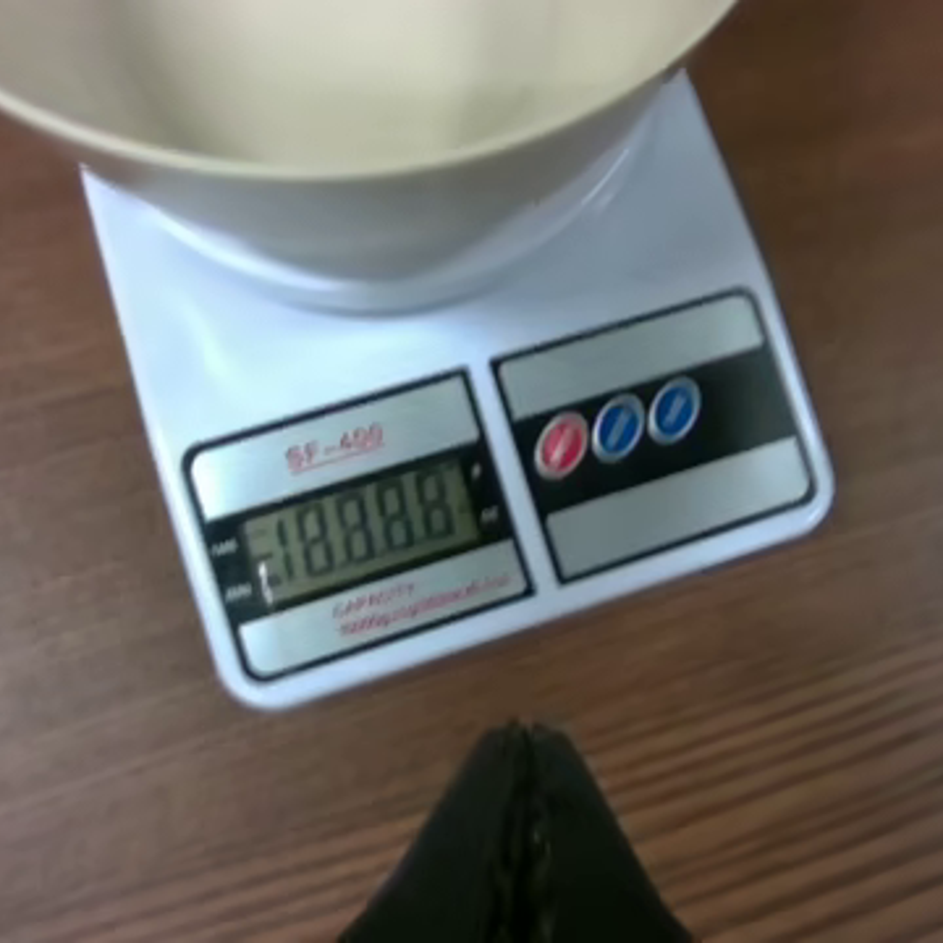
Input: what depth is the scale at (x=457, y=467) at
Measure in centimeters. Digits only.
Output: 19.7
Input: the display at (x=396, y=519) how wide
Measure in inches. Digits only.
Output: 0.8
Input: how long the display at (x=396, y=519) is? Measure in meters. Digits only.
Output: 0.051
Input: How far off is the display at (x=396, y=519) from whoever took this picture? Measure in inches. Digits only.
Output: 7.7
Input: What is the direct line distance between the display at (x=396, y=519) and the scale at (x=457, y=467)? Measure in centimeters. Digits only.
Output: 1.8
